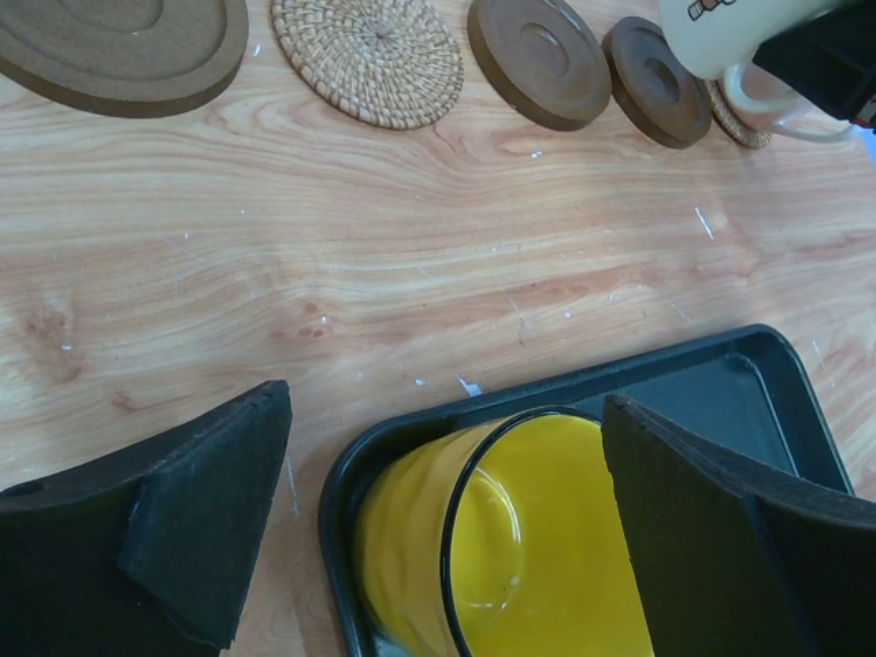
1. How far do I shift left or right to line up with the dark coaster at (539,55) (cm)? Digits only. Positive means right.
5.5
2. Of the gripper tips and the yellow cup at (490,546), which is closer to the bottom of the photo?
the yellow cup at (490,546)
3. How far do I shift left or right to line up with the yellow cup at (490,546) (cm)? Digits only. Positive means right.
2.0
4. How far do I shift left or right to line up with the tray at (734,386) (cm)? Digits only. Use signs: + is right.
19.1
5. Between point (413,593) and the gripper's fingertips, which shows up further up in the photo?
the gripper's fingertips
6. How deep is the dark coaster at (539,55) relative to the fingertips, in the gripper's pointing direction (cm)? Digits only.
27.8
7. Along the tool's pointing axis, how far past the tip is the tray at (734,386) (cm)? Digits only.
12.4
